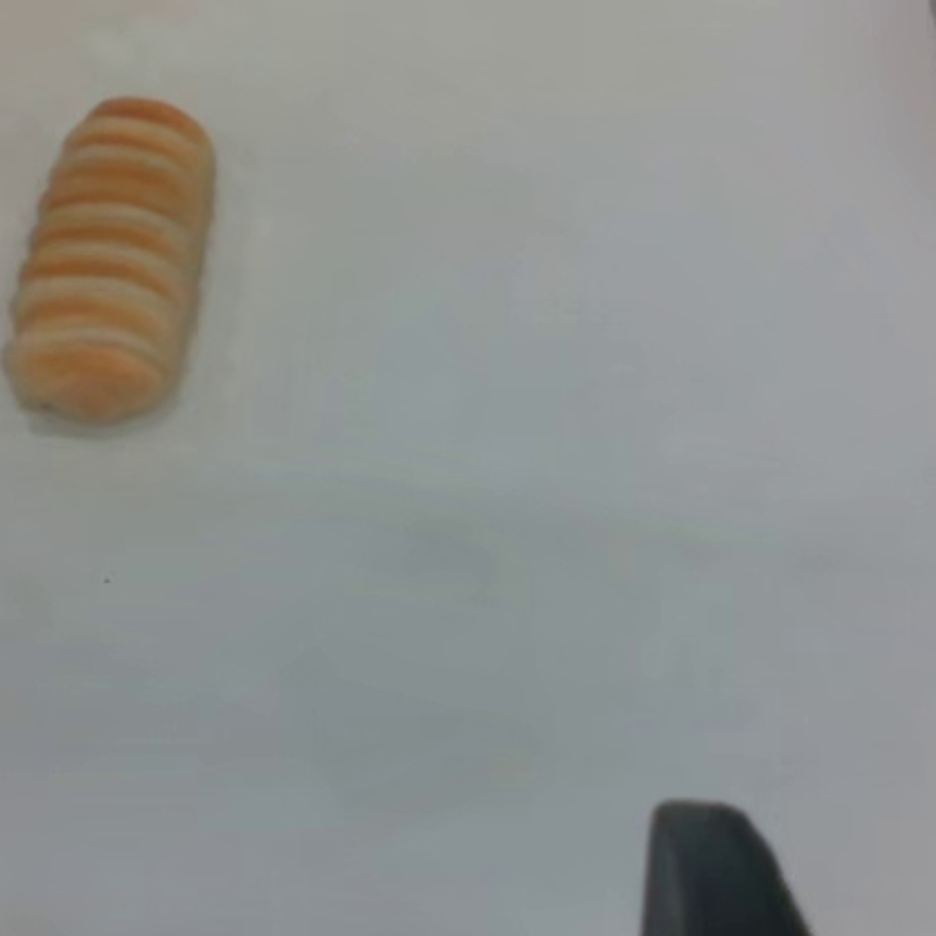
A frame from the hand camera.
### For a two-finger grasp, how wide is the bread?
[A] 11.7 cm
[B] 6.3 cm
[C] 1.8 cm
[D] 3.4 cm
B

### Find the distance between the bread and the camera.
[A] 49.3 cm
[B] 93.1 cm
[C] 332.4 cm
[D] 175.9 cm
A

